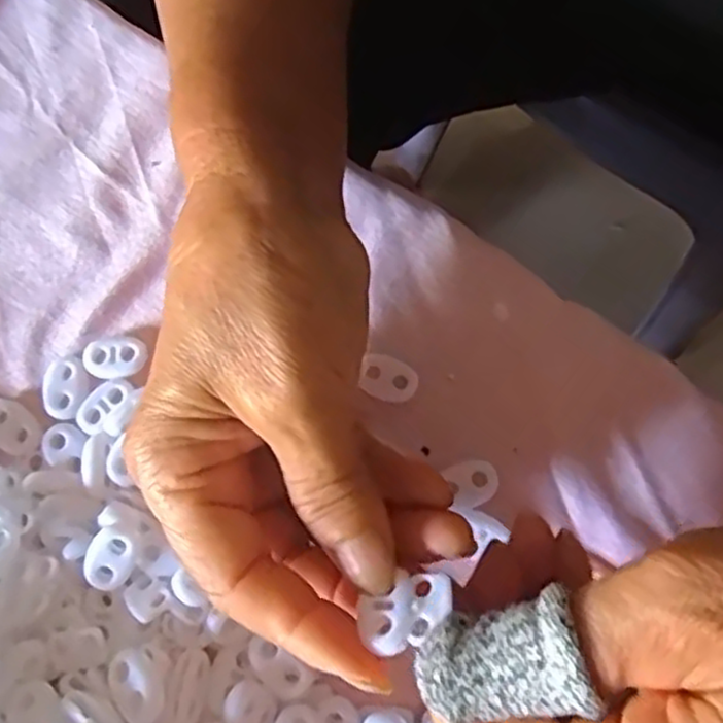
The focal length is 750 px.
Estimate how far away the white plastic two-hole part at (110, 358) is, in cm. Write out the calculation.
Edge pixels: (82, 362), (147, 353)
True size: about 2.4 cm
Apparent size = sqrt((147 - 82)^2 + (362 - 353)^2) = 66 px
Depth = focal length * true size / apparent size = 750 * 2.4 / 66 = 27.3 cm
